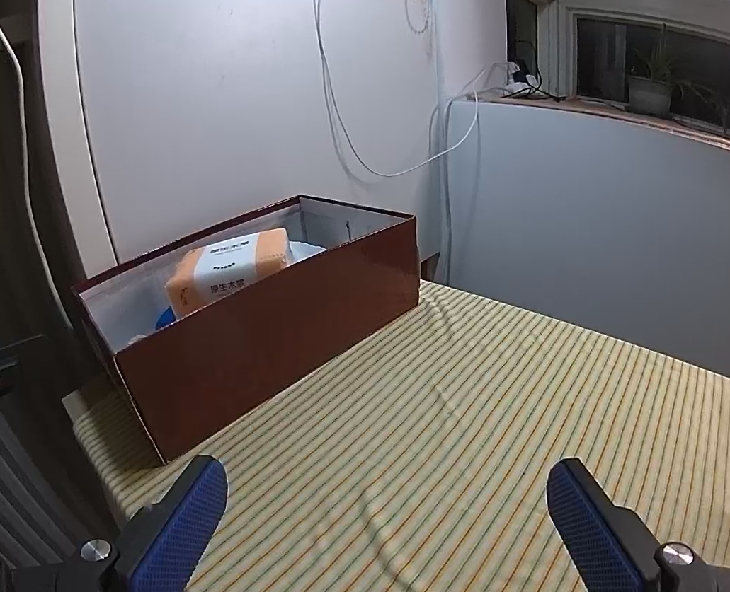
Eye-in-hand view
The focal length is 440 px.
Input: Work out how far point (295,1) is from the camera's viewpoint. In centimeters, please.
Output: ~46.5 cm.
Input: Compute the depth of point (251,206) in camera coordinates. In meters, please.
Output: ~0.523 m.
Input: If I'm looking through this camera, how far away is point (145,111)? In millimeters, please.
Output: ~382 mm.
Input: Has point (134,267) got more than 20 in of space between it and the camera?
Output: No.
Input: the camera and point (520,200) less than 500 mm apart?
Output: No.
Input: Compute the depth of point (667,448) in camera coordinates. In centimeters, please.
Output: ~25.3 cm.
